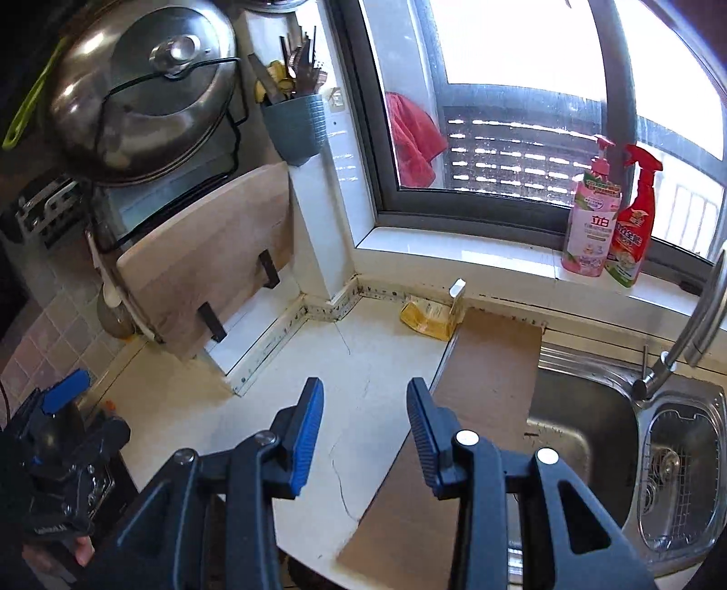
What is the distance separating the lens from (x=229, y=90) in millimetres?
271

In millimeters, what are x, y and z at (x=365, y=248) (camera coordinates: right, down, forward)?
(4, -138, 603)

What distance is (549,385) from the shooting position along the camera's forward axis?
443 mm

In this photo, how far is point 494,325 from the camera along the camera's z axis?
0.503 meters

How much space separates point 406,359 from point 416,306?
11.5 cm

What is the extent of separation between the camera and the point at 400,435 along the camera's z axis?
0.394 m

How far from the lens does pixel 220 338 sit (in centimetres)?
41.6

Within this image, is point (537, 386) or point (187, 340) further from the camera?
point (537, 386)

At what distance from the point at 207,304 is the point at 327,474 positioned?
0.315 metres

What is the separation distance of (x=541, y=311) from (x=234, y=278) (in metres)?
0.563

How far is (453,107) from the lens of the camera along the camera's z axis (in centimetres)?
44.6

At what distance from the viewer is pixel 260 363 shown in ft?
1.816

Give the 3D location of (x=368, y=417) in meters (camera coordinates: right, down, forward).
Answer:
(0.007, 0.172, 0.428)

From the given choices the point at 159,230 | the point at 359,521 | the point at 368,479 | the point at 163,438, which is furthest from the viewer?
the point at 163,438

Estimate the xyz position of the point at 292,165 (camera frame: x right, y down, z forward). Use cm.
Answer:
(-12.2, -24.9, 41.6)

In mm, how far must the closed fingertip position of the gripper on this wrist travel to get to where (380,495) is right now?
289

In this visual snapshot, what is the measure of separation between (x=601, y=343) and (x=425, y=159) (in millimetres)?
560

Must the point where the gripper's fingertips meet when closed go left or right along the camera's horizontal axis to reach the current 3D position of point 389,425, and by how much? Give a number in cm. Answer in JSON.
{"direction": "right", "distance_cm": 3.8}

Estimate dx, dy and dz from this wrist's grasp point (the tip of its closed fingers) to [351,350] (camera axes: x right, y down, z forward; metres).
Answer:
(-0.027, 0.040, 0.416)

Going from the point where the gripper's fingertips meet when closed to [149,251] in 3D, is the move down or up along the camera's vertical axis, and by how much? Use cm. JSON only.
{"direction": "up", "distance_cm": 10.5}

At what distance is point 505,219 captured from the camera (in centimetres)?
53.4

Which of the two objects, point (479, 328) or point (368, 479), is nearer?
point (368, 479)

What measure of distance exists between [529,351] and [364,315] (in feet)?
1.157

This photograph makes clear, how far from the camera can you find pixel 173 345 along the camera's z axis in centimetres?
34.4

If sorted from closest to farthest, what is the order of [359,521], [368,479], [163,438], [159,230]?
[159,230]
[359,521]
[368,479]
[163,438]

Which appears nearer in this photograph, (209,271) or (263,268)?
(209,271)

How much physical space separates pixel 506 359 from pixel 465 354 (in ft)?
0.251
